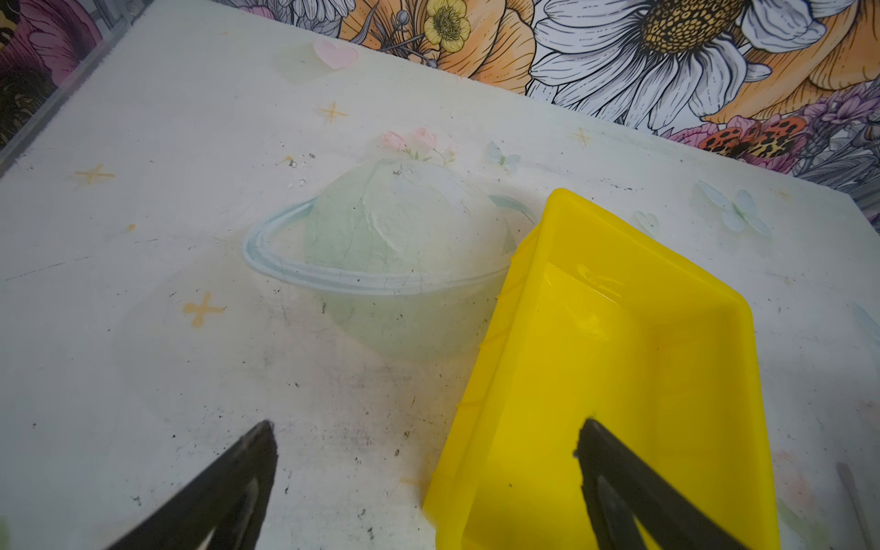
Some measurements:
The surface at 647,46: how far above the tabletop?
0.092 m

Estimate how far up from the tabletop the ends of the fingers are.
0.132 m

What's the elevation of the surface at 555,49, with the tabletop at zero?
0.059 m

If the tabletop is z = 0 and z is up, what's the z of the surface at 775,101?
0.083 m

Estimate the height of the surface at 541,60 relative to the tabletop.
0.044 m

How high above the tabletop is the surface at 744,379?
0.066 m

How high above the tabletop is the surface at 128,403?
0.000 m

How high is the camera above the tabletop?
0.236 m

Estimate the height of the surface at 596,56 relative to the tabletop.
0.066 m

